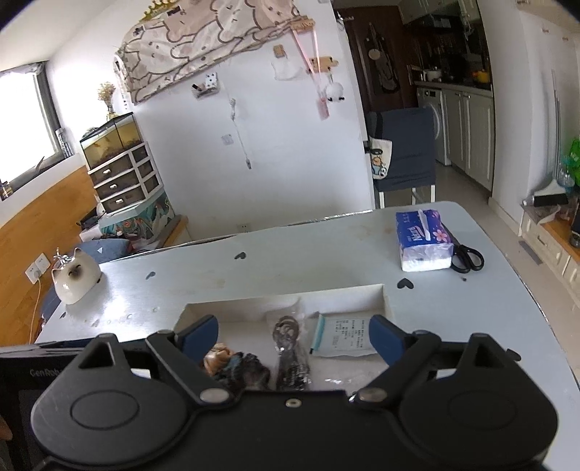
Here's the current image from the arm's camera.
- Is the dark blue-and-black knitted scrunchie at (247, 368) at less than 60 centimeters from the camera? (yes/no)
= yes
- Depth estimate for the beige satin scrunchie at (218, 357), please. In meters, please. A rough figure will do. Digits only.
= 0.34
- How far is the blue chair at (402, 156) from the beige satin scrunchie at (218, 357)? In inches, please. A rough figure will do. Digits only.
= 54
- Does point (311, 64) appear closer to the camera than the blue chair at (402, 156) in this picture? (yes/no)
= yes
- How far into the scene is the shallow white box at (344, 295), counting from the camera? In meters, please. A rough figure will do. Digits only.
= 0.38
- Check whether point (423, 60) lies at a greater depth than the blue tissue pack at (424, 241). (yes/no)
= yes
